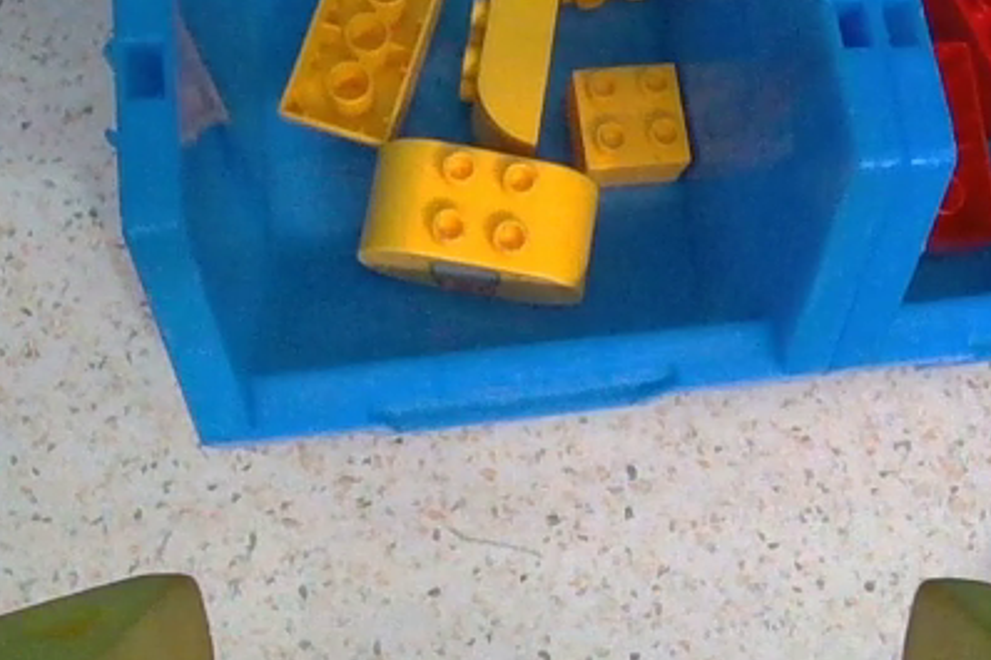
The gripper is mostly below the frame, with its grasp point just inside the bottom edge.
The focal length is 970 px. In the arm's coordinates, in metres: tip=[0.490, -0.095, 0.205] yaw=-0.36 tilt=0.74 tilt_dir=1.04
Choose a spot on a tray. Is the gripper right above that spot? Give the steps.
Tray: pixel (494, 389)
Going straight down, the gripper lands at: (449, 564)
Offset right in the image ≈ 0.007 m
Offset up in the image ≈ 0.042 m
Image right, in the arm's axes = (cos(yaw), sin(yaw)) = (cos(-0.36), sin(-0.36)) = (0.936, -0.352)
Image up, in the arm's axes = (-sin(yaw), cos(yaw)) = (0.352, 0.936)
Move = offset right · image right + offset up · image up = 0.007 · (0.936, -0.352) + 0.042 · (0.352, 0.936) = (0.021, 0.037) m
New position = tip + move = (0.490, -0.095) + (0.021, 0.037) = (0.511, -0.058) m
Length of the move = √(0.021² + 0.037²) = 0.043 m
Lined up (within 0.02 m)? 0.043 ≥ 0.02, so no
